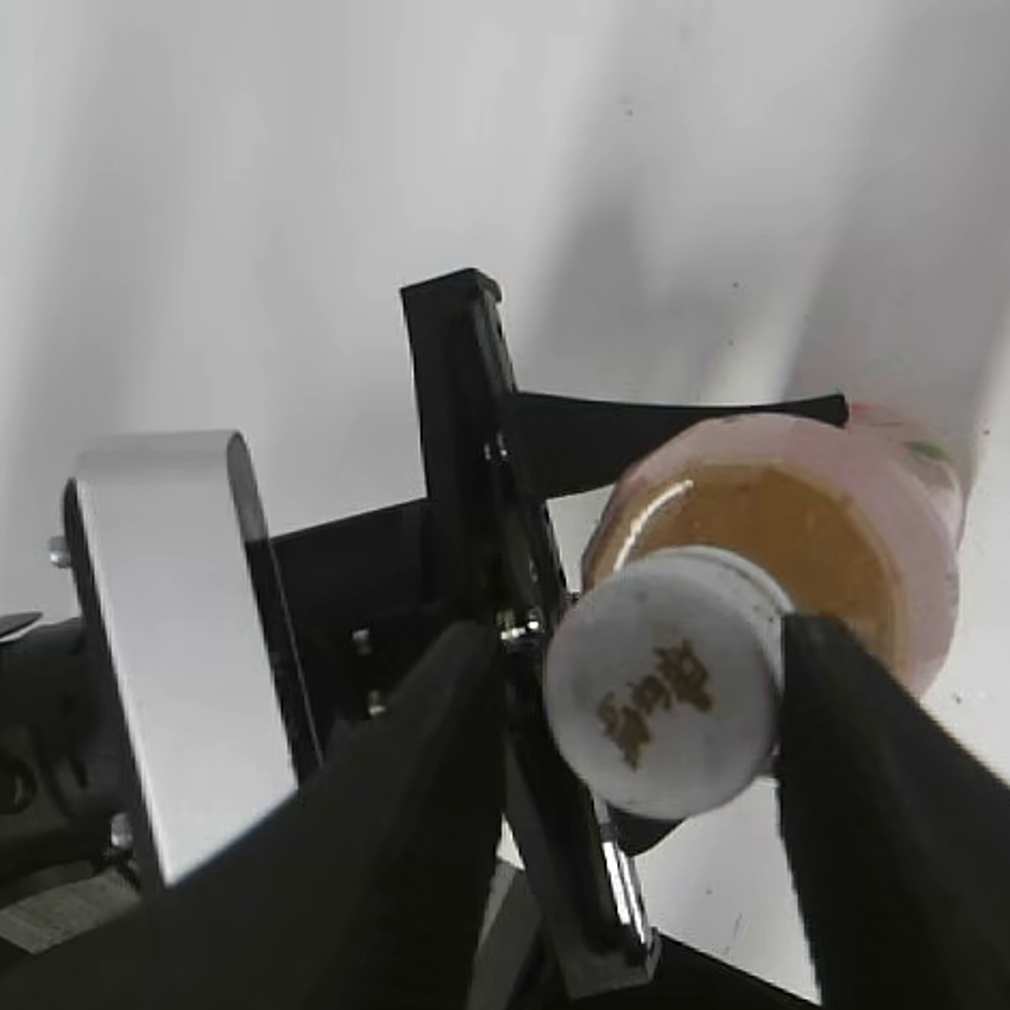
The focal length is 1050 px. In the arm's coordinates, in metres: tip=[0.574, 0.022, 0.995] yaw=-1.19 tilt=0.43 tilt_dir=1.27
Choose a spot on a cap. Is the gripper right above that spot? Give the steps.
Cap: at (663, 680)
Going straight down, the gripper lands at: (643, 696)
Gap right in the picture ≈ 0.002 m
Gap up in the picture ≈ 0.003 m
Picture right, in the arm's axes = (cos(yaw), sin(yaw)) = (cos(-1.19), sin(-1.19)) = (0.372, -0.928)
Picture up, in the arm's axes = (-sin(yaw), cos(yaw)) = (0.928, 0.372)
Move = gap right × picture right + gap up × picture up = 0.002 × (0.372, -0.928) + 0.003 × (0.928, 0.372) = (0.004, -0.001) m
New position = tip + move = (0.574, 0.022) + (0.004, -0.001) = (0.578, 0.021) m
Length of the move = √(0.004² + (-0.001)²) = 0.004 m
Lined up (within 0.02 m)? 0.004 < 0.02, so yes
